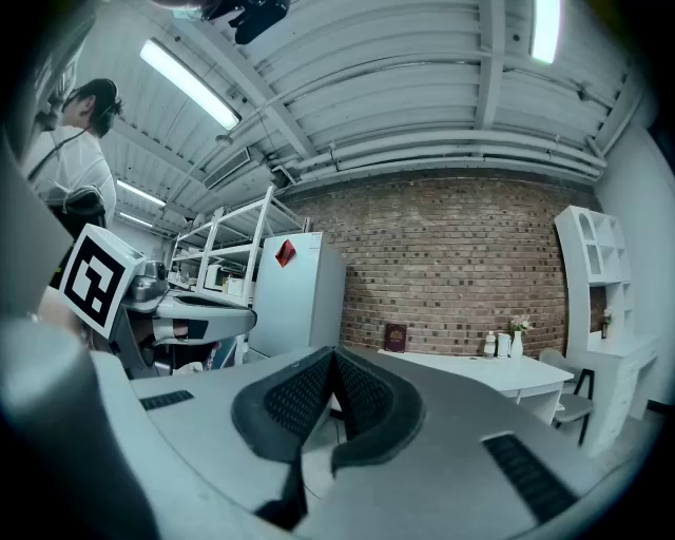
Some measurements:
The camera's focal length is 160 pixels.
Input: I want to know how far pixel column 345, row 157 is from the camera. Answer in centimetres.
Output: 160.4 centimetres
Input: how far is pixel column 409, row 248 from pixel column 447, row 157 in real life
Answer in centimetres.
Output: 105.0 centimetres
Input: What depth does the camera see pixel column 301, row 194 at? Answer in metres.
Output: 2.071 metres
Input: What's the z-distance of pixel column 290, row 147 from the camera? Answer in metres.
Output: 1.721 metres
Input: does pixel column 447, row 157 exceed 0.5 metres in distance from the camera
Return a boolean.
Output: True
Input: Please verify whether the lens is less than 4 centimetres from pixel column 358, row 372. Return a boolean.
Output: False
